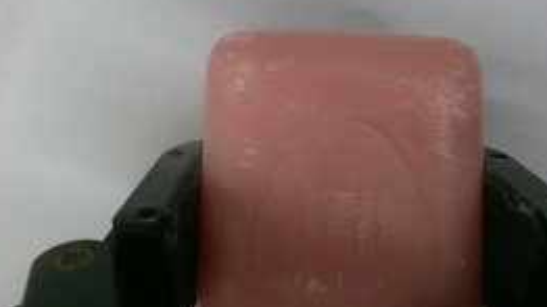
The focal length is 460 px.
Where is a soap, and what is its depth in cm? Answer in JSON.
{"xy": [339, 285], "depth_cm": 7.1}
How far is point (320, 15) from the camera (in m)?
0.128
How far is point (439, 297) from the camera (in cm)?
7.1
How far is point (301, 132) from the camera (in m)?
0.073
